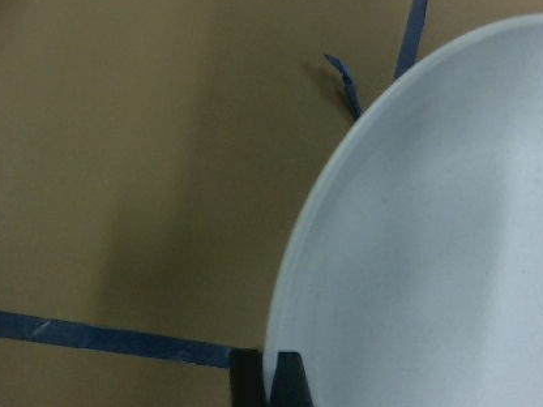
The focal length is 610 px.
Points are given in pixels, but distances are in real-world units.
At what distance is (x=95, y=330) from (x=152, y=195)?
6.1 cm

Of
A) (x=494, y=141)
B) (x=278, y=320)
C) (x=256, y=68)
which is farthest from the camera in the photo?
(x=256, y=68)

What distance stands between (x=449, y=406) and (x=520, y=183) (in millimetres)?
74

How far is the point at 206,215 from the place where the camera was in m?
0.266

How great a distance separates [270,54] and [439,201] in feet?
0.390

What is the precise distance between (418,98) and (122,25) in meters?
0.132

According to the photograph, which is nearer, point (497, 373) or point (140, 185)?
point (497, 373)

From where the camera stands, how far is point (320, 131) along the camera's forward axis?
28.8 cm

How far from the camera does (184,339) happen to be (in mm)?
265

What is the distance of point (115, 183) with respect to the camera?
0.815ft

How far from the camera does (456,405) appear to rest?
20.3 centimetres

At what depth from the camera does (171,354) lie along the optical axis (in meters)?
0.263

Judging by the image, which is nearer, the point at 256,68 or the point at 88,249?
the point at 88,249

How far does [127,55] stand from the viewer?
0.810ft

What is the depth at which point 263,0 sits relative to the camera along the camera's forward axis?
27.1cm

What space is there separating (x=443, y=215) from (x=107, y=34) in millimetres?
150

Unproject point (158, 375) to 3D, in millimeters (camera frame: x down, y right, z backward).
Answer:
(74, -49, -261)

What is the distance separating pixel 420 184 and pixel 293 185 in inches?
4.01

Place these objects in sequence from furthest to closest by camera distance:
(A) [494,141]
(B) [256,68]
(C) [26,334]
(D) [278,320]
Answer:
(B) [256,68] > (C) [26,334] > (A) [494,141] > (D) [278,320]

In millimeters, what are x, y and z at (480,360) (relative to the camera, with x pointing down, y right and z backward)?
(50, 67, -205)

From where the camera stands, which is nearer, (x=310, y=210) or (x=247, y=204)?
(x=310, y=210)

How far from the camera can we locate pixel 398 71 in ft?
0.997

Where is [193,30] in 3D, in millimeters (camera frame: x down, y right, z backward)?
(-75, -34, -258)
